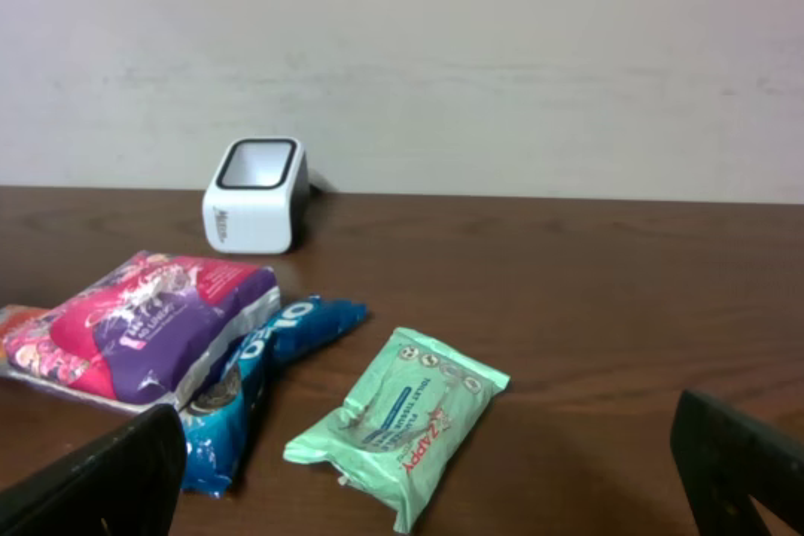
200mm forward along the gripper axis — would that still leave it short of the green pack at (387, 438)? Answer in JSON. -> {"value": false}
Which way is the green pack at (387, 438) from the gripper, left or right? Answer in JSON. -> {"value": "left"}
